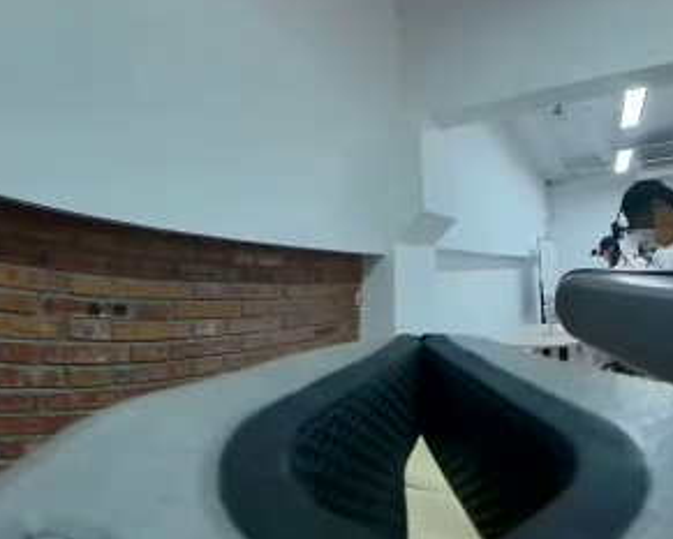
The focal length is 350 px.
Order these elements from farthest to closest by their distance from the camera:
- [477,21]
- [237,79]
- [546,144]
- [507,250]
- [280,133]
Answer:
[546,144] > [507,250] > [477,21] > [280,133] > [237,79]

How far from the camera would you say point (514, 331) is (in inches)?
131.46

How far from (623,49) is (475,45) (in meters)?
0.74

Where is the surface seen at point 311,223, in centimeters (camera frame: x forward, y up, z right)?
(131.5, 16.8, -9.7)

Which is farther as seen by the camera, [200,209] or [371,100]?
[371,100]

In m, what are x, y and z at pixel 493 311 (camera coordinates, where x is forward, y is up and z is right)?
(3.349, -0.475, 1.540)

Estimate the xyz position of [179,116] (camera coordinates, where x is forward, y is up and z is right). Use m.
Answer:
(0.907, 0.396, -0.454)

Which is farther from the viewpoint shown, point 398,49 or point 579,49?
point 398,49

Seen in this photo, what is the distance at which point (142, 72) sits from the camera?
2.645ft

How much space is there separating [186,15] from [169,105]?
289mm

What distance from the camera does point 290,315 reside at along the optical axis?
1.45 metres

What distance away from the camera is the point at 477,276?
3.04m

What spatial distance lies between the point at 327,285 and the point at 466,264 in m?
1.67

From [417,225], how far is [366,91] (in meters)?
0.70

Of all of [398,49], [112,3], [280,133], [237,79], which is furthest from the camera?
[398,49]

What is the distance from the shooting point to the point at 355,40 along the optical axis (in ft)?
4.71

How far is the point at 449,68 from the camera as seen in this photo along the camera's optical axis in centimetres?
152.8

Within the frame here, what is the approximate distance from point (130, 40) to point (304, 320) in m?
1.15

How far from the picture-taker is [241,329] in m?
1.28

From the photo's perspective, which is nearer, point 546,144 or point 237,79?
point 237,79

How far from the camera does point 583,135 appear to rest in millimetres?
3551

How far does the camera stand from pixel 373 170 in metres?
1.60

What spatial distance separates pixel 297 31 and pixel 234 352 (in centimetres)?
120.7
